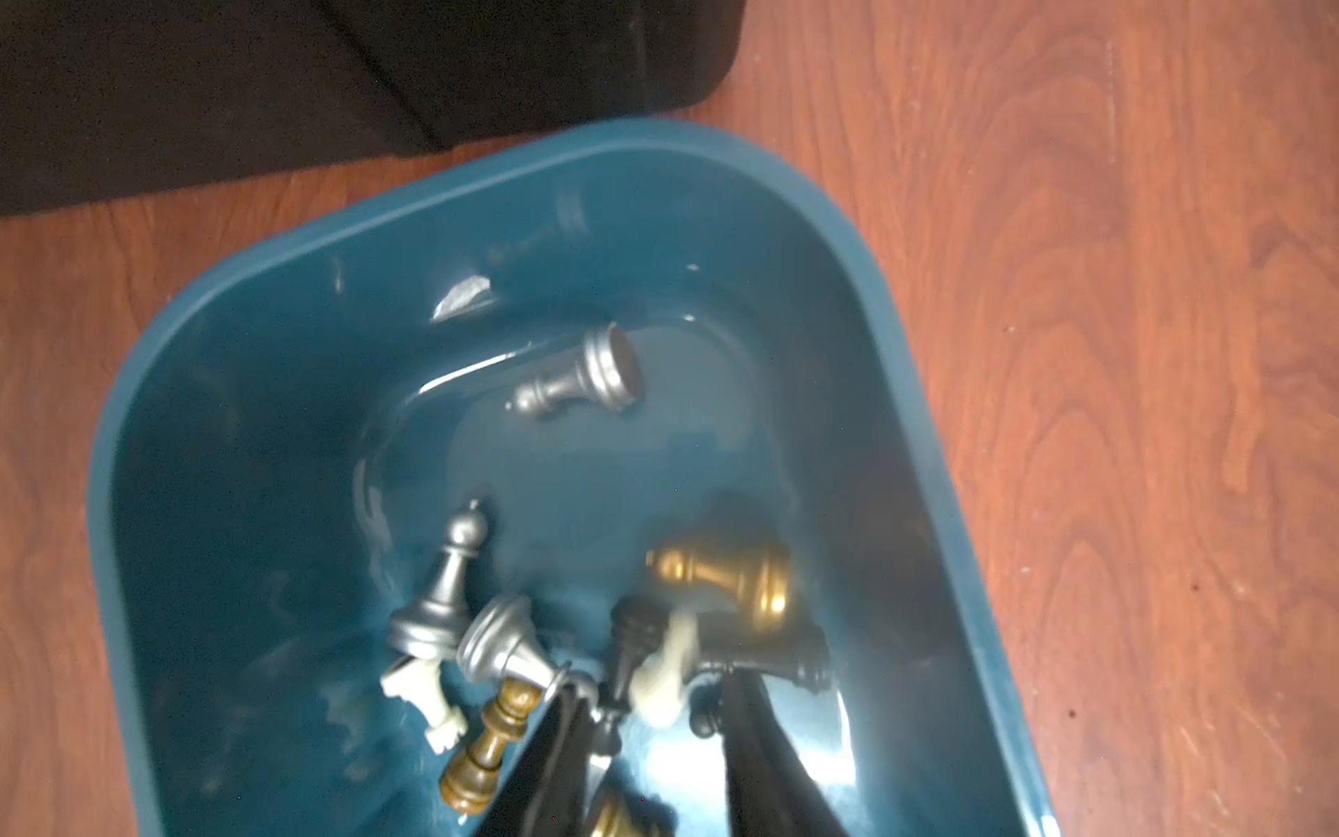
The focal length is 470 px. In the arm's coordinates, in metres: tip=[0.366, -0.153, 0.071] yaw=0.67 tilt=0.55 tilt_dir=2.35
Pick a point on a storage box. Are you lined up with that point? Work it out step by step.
Storage box: pixel (189, 406)
Spot straight below the gripper: (673, 618)
Offset right in the image ≈ -0.108 m
Offset up in the image ≈ 0.056 m
Image right, in the arm's axes = (cos(yaw), sin(yaw)) = (cos(0.67), sin(0.67)) = (0.784, 0.621)
Image up, in the arm's axes = (-sin(yaw), cos(yaw)) = (-0.621, 0.784)
Move = offset right × image right + offset up × image up = -0.108 × (0.784, 0.621) + 0.056 × (-0.621, 0.784) = (-0.119, -0.023) m
Goal = tip + move = (0.366, -0.153) + (-0.119, -0.023) = (0.247, -0.176) m
Length of the move = √((-0.119)² + (-0.023)²) = 0.121 m
Lined up (within 0.02 m)? 0.121 ≥ 0.02, so no
